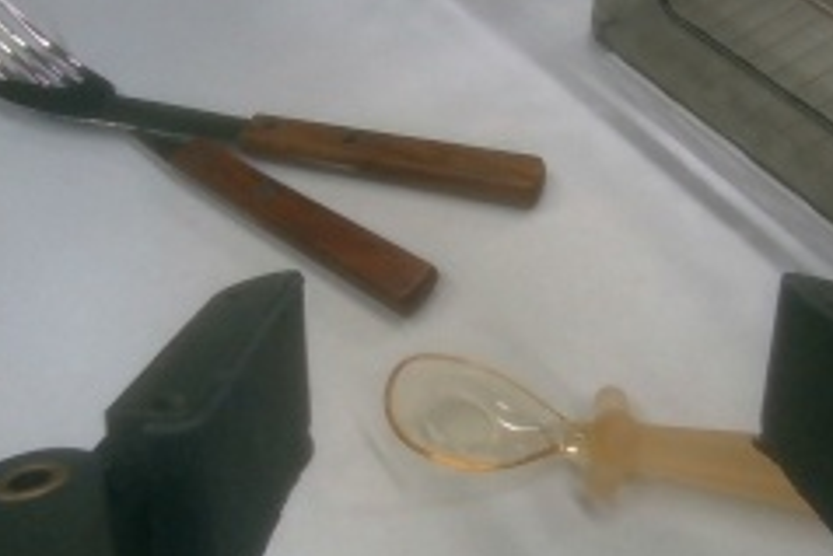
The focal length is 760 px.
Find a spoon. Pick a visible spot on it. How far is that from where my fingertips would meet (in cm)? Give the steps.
Where the fingertips would meet: pixel (528, 314), depth ≈ 11.2 cm
Spoon: pixel (467, 417), depth ≈ 19.6 cm
Forward = object depth − fingertip depth = 19.6 − 11.2 = 8.4 cm
Right of the fingertips ≈ -0.9 cm
Down from the fingertips ≈ 3.1 cm
Straight-line distance = √(forward² + right² + down²) = √(8.4² + (-0.9)² + 3.1²) = 9.0 cm
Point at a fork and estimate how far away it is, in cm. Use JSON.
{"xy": [40, 68], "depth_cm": 27.6}
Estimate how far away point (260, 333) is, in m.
0.082
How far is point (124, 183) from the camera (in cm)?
24.7
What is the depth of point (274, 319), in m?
0.086
